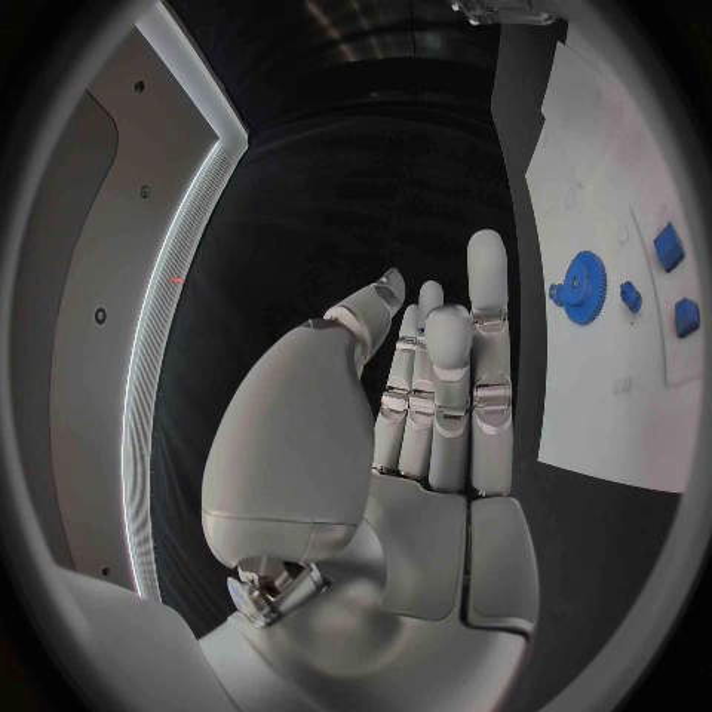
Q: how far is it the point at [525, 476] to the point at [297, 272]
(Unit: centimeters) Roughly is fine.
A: 74
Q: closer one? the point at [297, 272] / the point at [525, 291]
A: point at [525, 291]
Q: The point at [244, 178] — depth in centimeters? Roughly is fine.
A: 100
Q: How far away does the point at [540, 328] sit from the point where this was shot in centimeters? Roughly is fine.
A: 24
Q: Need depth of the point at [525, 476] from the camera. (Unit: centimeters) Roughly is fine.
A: 21
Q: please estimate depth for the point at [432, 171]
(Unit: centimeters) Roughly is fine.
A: 56
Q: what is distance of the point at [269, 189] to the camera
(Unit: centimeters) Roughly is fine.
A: 85
